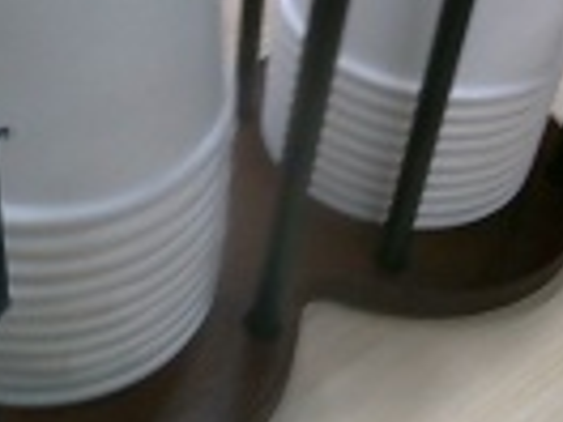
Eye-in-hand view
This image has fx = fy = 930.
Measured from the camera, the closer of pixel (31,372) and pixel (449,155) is pixel (31,372).
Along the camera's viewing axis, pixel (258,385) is 20 cm out.
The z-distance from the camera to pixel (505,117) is 22 cm.
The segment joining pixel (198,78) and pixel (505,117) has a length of 9 cm.
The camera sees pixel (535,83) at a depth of 22 cm.
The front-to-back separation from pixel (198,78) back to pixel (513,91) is 5 cm.
